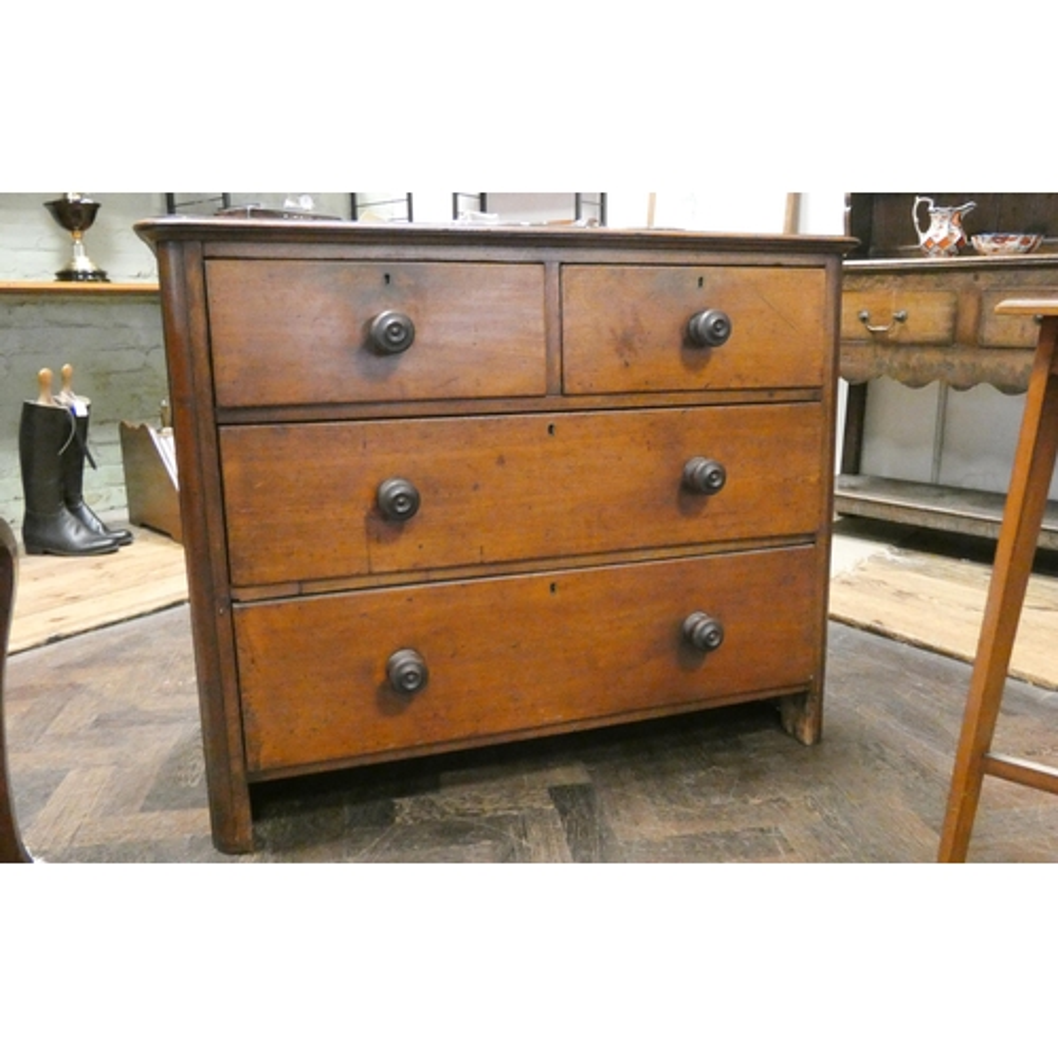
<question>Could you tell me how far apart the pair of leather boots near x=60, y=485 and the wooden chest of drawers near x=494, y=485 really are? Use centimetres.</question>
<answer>Roughly 213.9 centimetres.</answer>
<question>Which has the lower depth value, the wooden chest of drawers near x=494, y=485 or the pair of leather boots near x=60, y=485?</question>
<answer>That would be the wooden chest of drawers.</answer>
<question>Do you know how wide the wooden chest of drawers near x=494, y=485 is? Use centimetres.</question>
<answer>Something like 100.7 centimetres.</answer>
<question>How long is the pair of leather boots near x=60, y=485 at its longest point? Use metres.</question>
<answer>Best guess, 0.422 metres.</answer>
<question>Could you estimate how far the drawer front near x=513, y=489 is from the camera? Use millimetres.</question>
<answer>Approximately 2243 millimetres.</answer>
